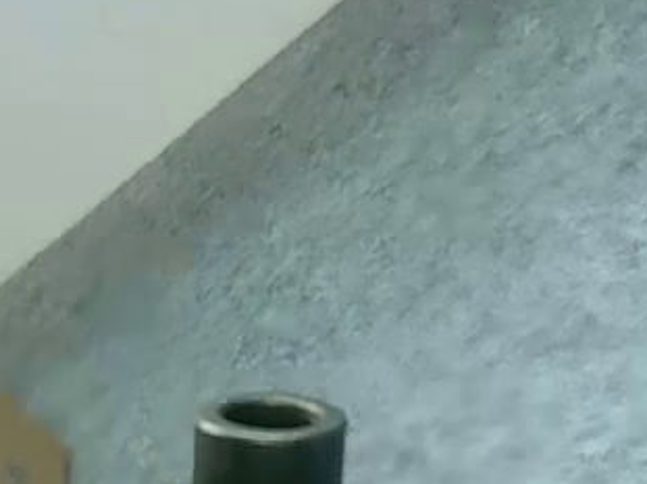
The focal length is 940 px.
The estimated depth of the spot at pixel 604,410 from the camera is 22.0 cm.
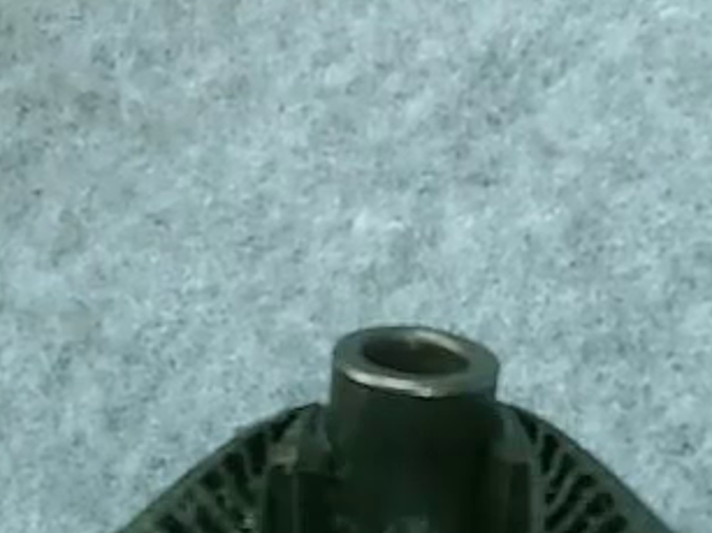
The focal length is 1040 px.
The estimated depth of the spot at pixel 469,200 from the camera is 16.9 cm.
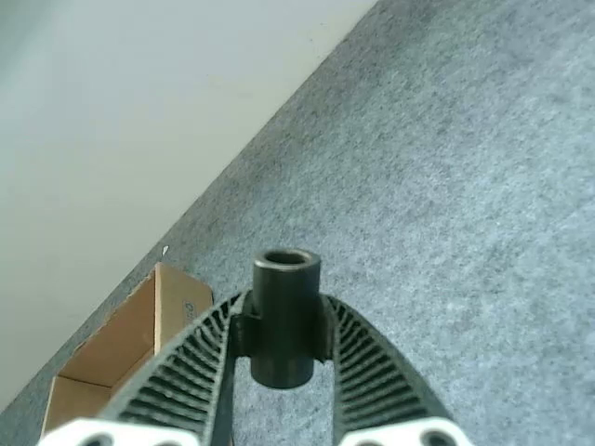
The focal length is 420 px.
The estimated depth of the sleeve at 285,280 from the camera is 10.8 cm.
